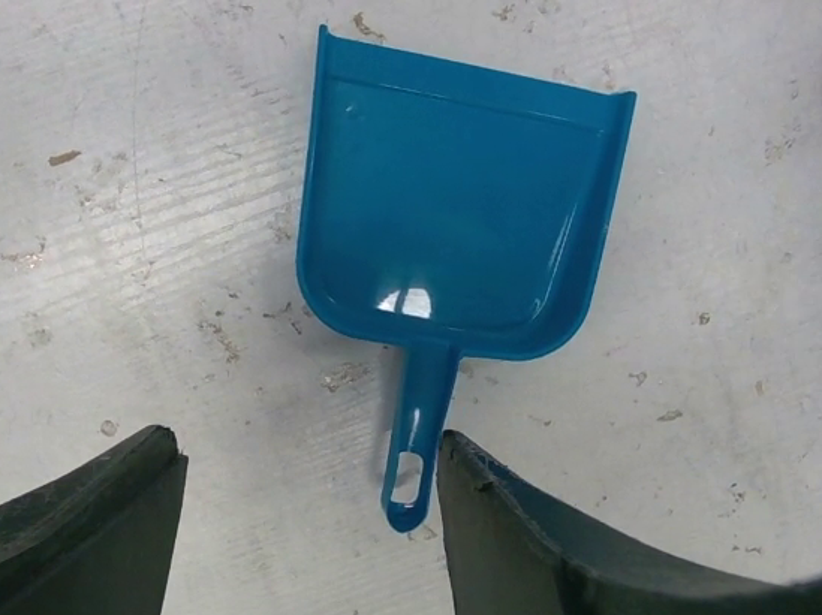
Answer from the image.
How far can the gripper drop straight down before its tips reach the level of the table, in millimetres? 125 millimetres
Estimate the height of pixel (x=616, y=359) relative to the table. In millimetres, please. 0 millimetres
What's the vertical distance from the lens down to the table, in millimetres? 268 millimetres
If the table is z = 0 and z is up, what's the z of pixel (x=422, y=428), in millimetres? 24 millimetres
